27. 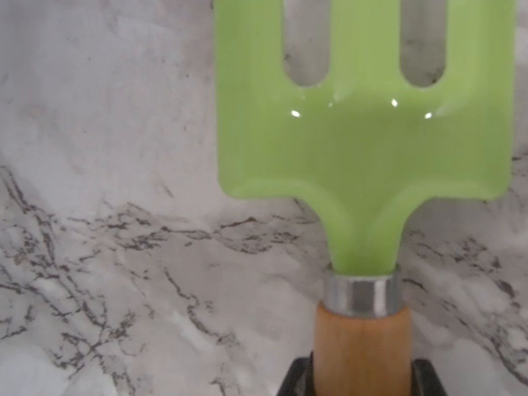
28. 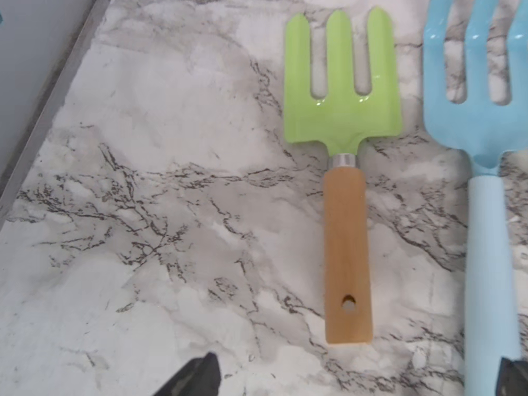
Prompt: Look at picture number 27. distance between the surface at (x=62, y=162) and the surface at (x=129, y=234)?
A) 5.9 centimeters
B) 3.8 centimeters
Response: B)

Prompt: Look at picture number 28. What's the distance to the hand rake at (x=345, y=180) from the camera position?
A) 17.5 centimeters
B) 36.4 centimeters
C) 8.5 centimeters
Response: A)

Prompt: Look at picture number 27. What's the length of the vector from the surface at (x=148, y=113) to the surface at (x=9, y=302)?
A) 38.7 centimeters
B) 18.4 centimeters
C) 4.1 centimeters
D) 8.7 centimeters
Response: D)

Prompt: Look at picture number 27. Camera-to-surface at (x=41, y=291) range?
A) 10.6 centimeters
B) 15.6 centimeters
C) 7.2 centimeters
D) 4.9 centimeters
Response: B)

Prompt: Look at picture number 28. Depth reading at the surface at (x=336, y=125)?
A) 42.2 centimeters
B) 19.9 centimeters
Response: B)

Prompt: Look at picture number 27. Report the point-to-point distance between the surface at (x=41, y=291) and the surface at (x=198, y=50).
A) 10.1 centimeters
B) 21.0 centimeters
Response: A)

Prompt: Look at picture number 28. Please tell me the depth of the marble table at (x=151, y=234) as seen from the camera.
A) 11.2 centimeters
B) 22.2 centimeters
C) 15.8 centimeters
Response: B)

